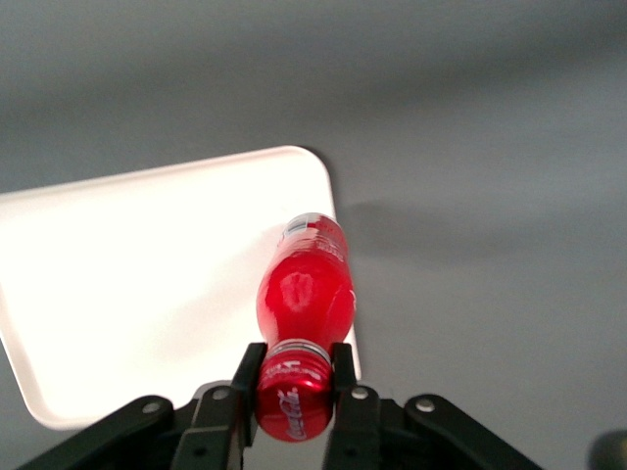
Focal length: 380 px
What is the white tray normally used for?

holding or carrying things

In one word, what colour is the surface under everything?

grey

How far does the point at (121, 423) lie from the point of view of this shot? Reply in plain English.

9.5 cm.

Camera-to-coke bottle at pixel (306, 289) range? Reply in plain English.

It's roughly 16.4 cm from the lens.

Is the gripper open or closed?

partly open, around a bottle

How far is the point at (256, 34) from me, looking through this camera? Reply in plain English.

About 33.3 cm from the camera.

